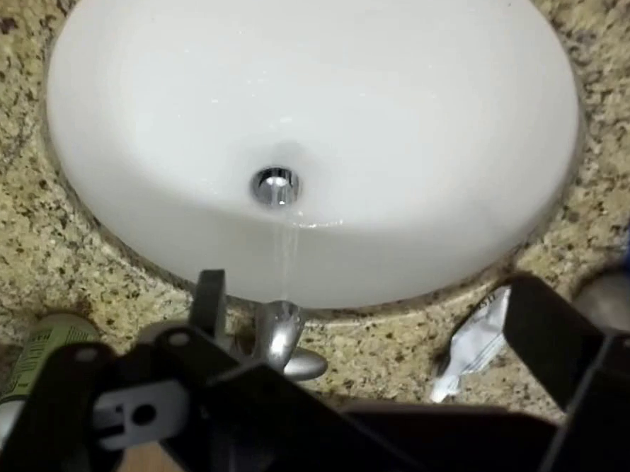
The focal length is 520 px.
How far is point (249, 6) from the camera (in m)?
0.34
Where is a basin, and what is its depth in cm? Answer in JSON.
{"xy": [379, 83], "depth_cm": 36.6}
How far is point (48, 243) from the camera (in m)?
0.46
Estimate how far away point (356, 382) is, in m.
0.57
